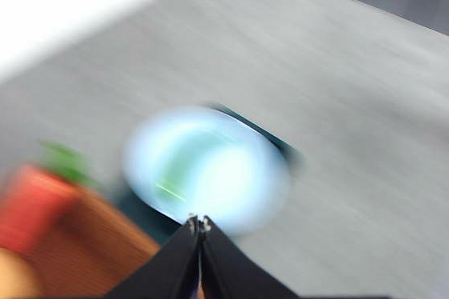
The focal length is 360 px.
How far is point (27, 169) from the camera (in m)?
0.555
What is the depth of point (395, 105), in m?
0.644
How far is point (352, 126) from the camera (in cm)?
61.2
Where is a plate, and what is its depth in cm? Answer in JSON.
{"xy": [249, 187], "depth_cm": 52.7}
